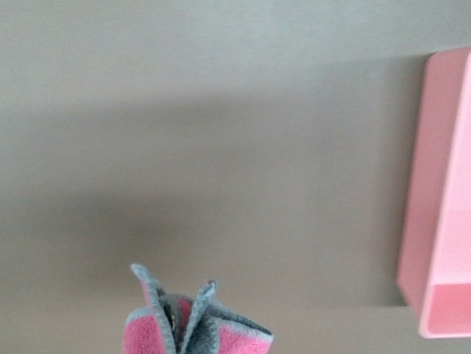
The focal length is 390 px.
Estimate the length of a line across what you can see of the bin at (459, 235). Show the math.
Real size ≈ 31.9 cm
Edge pixels: (459, 49), (459, 337)
Apparent size = 337 − 49 = 288 px
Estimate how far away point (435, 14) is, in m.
0.409
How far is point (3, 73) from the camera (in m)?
0.462
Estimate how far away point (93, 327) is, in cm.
61.4
